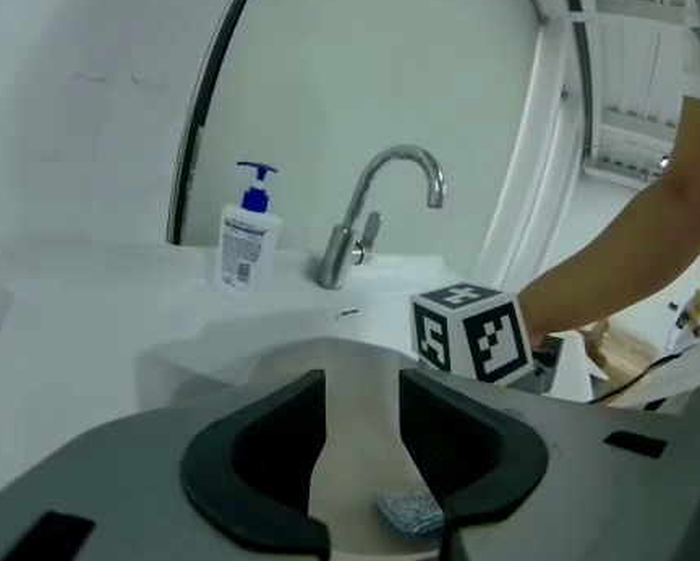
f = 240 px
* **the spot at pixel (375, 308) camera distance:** 462 mm
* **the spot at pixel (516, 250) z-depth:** 1379 mm
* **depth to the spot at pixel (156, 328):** 228 mm
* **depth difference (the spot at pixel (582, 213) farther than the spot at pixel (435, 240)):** 1425 mm
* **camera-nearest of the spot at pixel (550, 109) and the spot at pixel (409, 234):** the spot at pixel (409, 234)
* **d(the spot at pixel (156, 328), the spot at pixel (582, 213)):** 3987 mm
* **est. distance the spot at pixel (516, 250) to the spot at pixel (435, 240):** 841 mm
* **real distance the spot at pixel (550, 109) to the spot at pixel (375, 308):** 1648 mm
